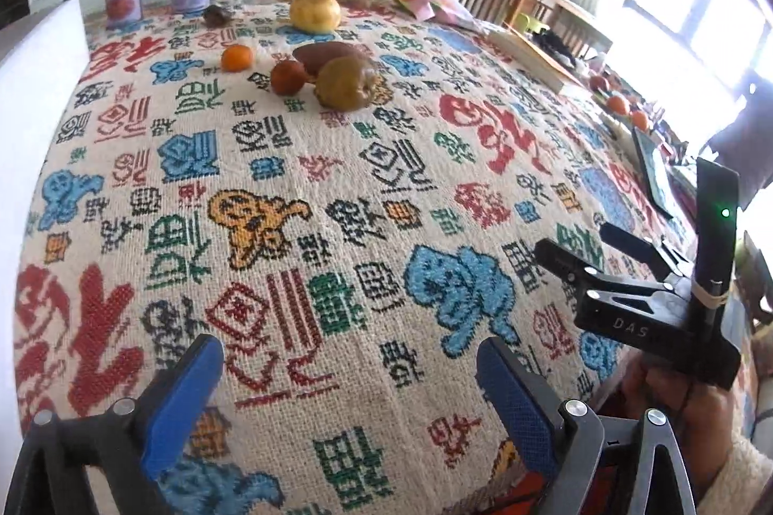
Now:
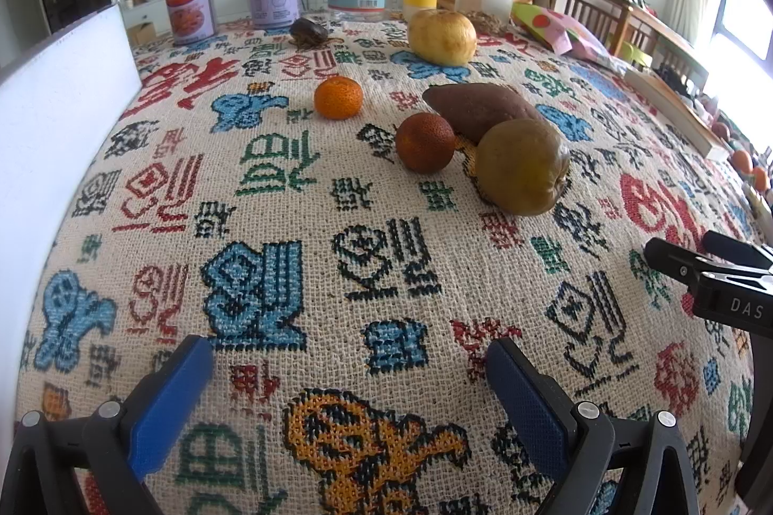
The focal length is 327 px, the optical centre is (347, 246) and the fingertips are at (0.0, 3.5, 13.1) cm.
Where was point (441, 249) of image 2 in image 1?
[294, 128]
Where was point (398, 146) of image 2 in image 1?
[271, 82]
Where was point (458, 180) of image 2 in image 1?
[308, 97]
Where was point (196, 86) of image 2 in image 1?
[135, 57]
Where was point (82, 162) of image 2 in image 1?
[58, 114]
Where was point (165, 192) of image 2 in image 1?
[128, 118]
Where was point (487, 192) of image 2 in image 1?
[325, 101]
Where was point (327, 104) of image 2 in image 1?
[229, 63]
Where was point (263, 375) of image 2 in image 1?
[196, 187]
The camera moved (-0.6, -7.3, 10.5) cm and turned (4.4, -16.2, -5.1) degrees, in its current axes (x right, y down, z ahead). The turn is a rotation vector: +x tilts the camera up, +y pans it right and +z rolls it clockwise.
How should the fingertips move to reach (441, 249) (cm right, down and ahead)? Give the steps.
Same point in image 1: (294, 128)
Lens distortion: too large to triangulate
Estimated depth ≈ 13.9 cm
Right of the camera = (x − centre x) × depth ÷ focal length = (441 − 347) × 13.9 ÷ 327 = 4.0 cm
Down from the camera = (y − centre y) × depth ÷ focal length = (249 − 246) × 13.9 ÷ 327 = 0.1 cm
Offset = (right, down, depth) − fingertips = (4.0, 0.1, 13.9) − (0.0, 3.5, 13.1) = (4.0, -3.4, 0.8) cm
Would the fingertips close on that exact spot? no
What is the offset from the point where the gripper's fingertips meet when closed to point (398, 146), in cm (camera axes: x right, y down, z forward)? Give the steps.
Same point in image 1: (271, 82)
Lens distortion: too large to triangulate
Estimated depth ≈ 16.2 cm
Right of the camera ≈ 2.6 cm
Down from the camera ≈ -5.2 cm
Offset = (right, down, depth) − fingertips = (2.6, -5.2, 16.2) − (0.0, 3.5, 13.1) = (2.6, -8.7, 3.1) cm
Would the fingertips close on that exact spot? no
